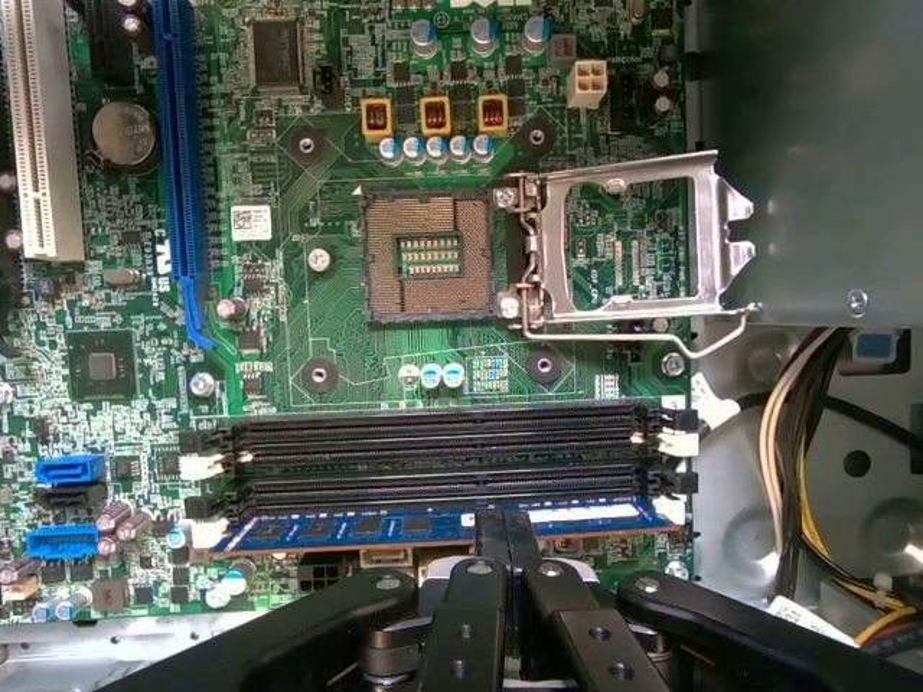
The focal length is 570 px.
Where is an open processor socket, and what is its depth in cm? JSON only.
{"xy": [424, 258], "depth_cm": 18.7}
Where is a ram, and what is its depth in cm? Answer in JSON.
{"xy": [346, 526], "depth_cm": 17.9}
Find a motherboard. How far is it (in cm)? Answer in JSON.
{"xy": [289, 330], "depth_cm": 18.9}
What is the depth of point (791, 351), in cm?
19.8
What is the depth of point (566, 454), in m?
0.189
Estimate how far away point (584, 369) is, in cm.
19.2
